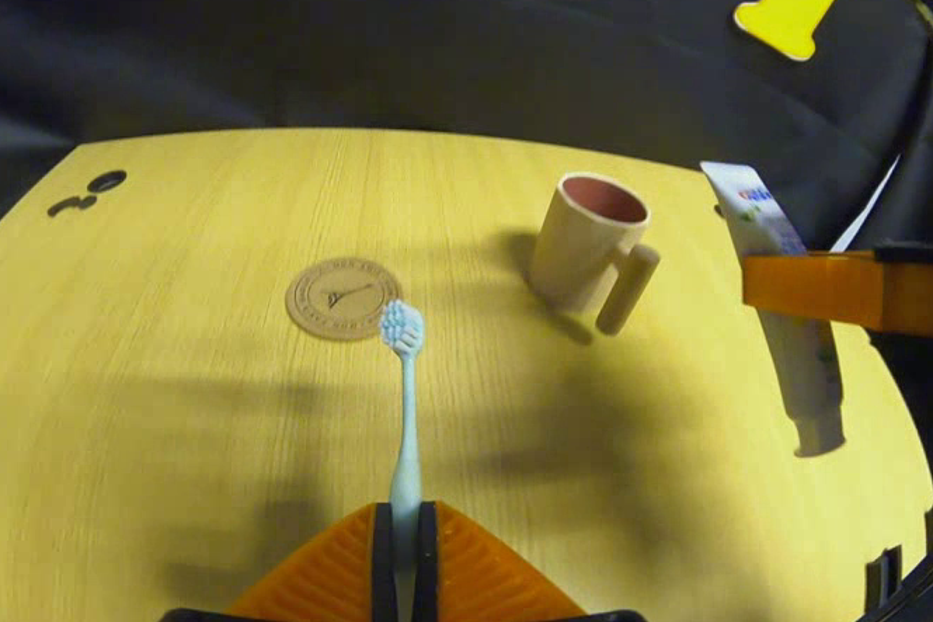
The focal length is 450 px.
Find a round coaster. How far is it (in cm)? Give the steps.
Location: (345, 301)
Edge pixels: (286, 299), (393, 299)
Size in the image = 393 - 286 = 107 px
Physical size: about 8.2 cm
Distance = focal length * physical size / size in the image = 450 * 8.2 / 107 = 34.5 cm
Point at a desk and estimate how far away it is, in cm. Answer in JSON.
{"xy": [73, 431], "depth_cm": 22.7}
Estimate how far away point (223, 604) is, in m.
0.172
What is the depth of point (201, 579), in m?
0.180
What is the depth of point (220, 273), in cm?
35.1
